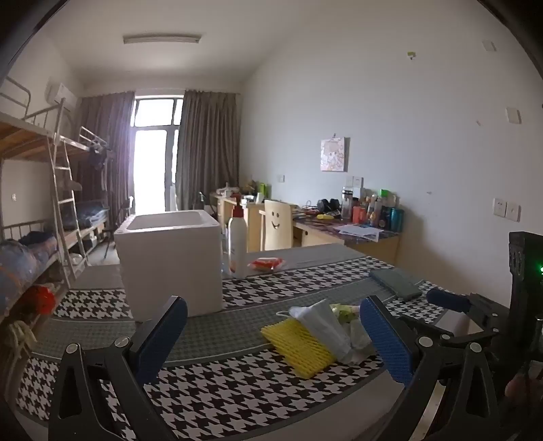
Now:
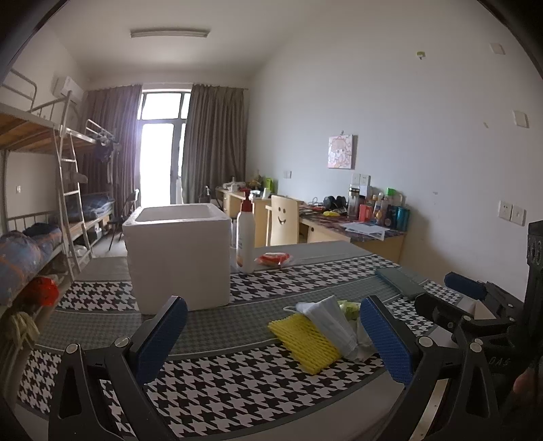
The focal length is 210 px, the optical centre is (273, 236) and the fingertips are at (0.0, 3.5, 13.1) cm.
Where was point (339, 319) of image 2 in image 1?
[332, 322]
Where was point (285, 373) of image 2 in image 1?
[279, 378]
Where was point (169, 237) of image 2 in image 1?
[160, 245]
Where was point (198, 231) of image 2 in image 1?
[189, 237]
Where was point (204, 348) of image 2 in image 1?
[197, 354]
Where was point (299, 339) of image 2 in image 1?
[293, 343]
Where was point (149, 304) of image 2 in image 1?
[142, 312]
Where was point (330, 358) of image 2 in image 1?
[324, 362]
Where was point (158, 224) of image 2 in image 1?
[149, 232]
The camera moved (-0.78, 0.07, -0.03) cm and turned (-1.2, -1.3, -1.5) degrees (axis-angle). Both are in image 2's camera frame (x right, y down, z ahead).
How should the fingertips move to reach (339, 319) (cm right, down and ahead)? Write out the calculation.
Same point in image 1: (332, 322)
Lens distortion: small
Corrected for the turn = (332, 322) rotated by (1.2, 1.3, 1.5) degrees = (334, 319)
Parallax in x = 334 - 339 = -5 px, too small to triangulate
Estimated depth ≈ 26.7 cm
Right of the camera ≈ 9.3 cm
Down from the camera ≈ 11.6 cm
Offset = (right, down, depth) - fingertips = (9.3, 11.6, 26.7) - (0.0, 3.5, 13.1) = (9.3, 8.1, 13.6) cm
If I closed now, would that point be between the fingertips? no
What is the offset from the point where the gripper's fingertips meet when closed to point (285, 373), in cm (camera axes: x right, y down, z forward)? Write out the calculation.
Same point in image 1: (279, 378)
Lens distortion: too large to triangulate
Estimated depth ≈ 22.2 cm
Right of the camera ≈ 1.5 cm
Down from the camera ≈ 17.2 cm
Offset = (right, down, depth) - fingertips = (1.5, 17.2, 22.2) - (0.0, 3.5, 13.1) = (1.5, 13.7, 9.1) cm
If I closed now, would that point be between the fingertips? no
